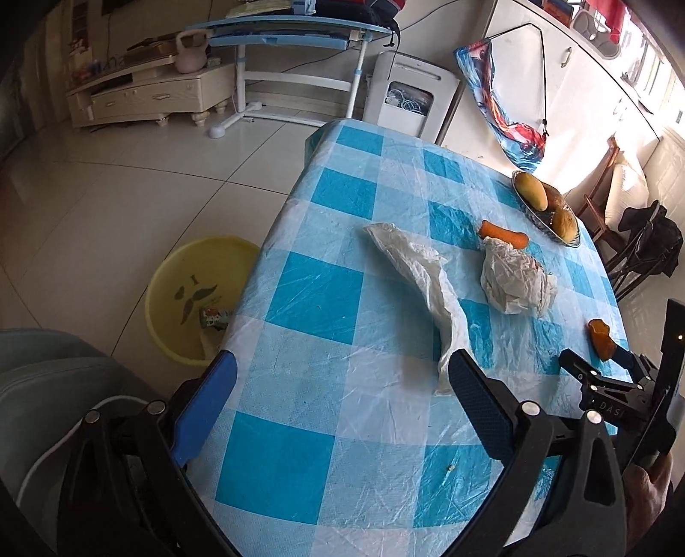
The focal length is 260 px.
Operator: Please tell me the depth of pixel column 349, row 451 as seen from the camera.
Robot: Roughly 12.3 centimetres from the viewpoint.
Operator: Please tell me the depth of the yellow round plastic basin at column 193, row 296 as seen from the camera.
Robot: Roughly 45.6 centimetres from the viewpoint.
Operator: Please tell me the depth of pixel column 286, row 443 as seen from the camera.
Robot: Roughly 12.0 centimetres from the viewpoint.
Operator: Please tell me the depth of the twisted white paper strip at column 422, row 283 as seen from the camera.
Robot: Roughly 16.8 centimetres from the viewpoint.
